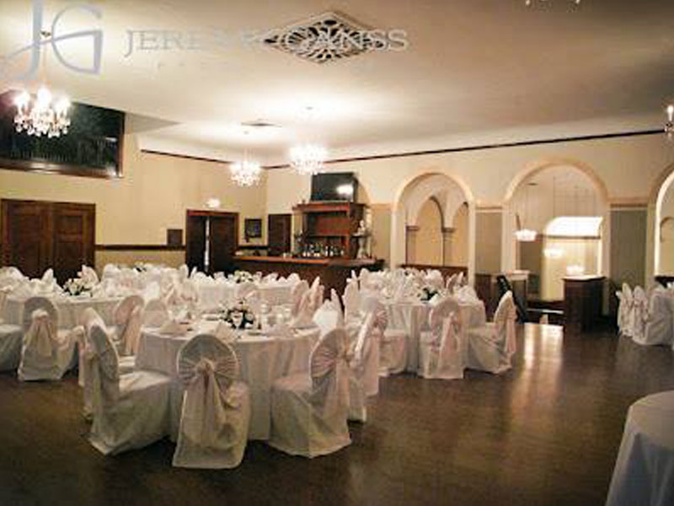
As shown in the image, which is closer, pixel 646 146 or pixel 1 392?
pixel 1 392

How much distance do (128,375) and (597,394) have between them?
14.8 ft

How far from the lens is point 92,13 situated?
559cm

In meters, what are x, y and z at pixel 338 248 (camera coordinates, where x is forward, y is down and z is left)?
(14.05, -0.12, -0.03)

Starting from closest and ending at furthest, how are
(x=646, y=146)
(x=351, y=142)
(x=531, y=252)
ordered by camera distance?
(x=646, y=146) → (x=351, y=142) → (x=531, y=252)

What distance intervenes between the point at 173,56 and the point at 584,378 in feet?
20.2

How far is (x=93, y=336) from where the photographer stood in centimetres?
393

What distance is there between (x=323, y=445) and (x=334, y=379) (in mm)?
492

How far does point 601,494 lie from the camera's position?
345 cm

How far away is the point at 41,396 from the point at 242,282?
13.1 ft

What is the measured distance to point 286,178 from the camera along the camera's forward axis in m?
15.4

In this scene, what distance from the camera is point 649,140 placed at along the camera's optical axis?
32.3 feet

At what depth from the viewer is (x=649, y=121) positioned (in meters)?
9.76

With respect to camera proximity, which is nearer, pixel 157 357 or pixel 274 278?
pixel 157 357

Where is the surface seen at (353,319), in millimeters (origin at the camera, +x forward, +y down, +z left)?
(7176, 839, -208)

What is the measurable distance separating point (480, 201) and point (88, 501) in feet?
32.9

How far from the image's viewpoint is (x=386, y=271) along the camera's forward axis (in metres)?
12.3

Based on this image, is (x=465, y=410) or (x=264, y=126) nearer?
(x=465, y=410)

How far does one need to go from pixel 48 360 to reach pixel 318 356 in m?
3.55

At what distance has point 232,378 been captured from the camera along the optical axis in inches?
149

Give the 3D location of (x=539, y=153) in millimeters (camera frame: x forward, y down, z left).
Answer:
(11031, -1930, -3950)

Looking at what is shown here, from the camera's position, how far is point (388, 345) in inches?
252

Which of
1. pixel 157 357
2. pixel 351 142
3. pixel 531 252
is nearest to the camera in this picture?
pixel 157 357
